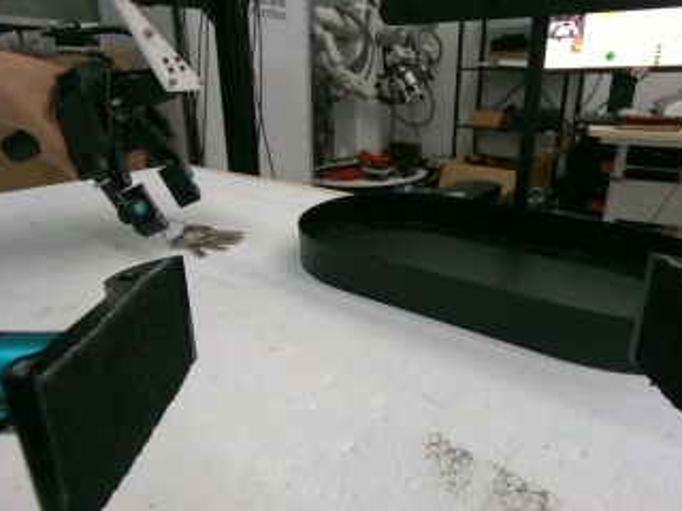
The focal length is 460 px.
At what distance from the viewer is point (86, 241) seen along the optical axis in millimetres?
413

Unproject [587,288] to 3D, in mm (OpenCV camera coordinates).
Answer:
(164, 22, 300)

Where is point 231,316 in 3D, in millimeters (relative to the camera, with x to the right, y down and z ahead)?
(-65, 36, 280)

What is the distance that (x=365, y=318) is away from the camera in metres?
0.271

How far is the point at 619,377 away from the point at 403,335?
106 mm

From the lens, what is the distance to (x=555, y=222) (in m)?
0.354

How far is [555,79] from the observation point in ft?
9.121

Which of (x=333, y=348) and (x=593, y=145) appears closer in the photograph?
(x=333, y=348)

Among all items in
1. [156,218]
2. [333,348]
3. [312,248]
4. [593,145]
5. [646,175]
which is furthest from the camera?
[593,145]

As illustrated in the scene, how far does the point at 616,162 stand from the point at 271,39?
1.752m

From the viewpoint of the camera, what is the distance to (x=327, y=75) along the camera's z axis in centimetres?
284.1

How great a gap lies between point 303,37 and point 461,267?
2490mm

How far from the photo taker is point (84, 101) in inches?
13.25

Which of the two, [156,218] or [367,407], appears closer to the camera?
[367,407]

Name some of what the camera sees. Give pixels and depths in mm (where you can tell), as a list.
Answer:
- tray (508, 279)
- keys (207, 237): 411 mm

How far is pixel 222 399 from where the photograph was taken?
20.8 cm

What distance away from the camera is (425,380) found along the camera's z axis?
0.216 metres

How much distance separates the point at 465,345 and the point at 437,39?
352.1cm
